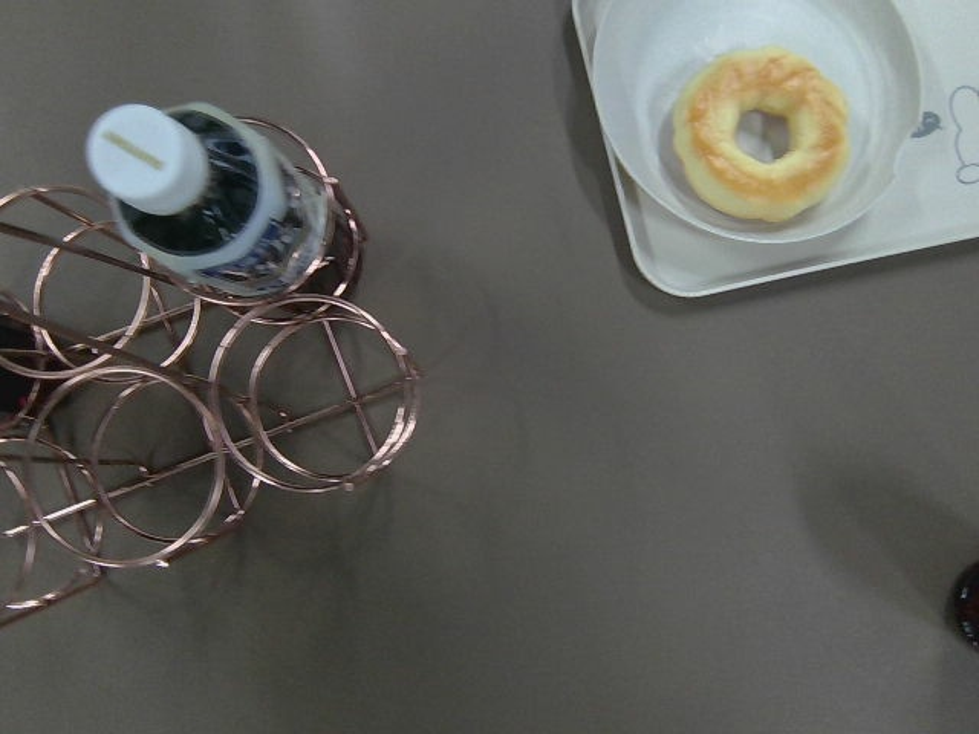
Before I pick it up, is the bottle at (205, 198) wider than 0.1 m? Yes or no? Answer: no
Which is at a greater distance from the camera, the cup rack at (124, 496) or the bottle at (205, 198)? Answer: the cup rack
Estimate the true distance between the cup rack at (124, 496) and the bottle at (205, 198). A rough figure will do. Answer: 26 cm
